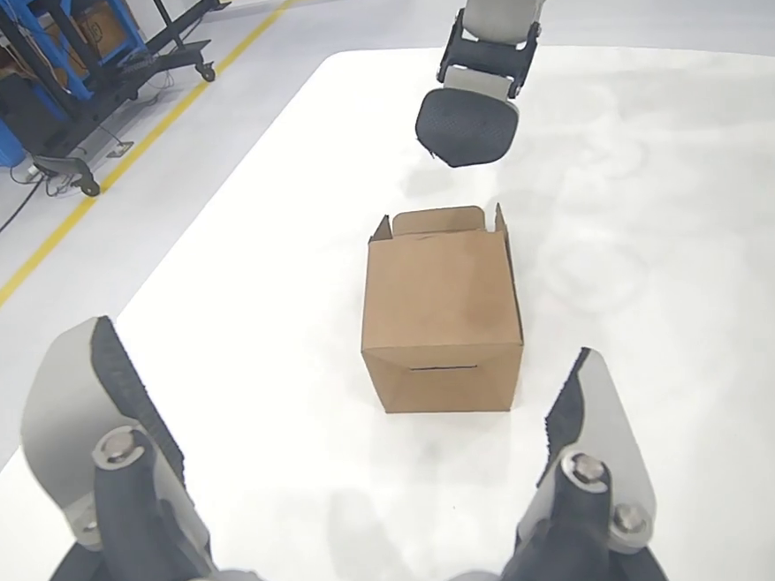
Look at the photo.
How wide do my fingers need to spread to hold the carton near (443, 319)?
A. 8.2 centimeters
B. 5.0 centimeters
A
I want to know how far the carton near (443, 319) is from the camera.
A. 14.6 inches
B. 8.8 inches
B
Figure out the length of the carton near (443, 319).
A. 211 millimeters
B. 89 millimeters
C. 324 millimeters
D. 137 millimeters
D
